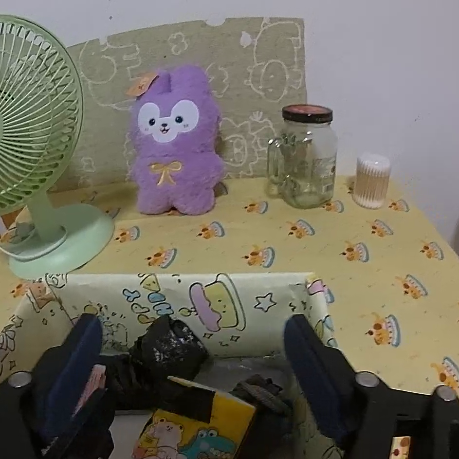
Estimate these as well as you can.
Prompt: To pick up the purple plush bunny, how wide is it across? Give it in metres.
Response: 0.119

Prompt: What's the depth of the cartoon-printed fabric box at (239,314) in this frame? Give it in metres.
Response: 0.187

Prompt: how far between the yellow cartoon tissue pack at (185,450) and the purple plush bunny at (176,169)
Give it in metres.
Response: 0.345

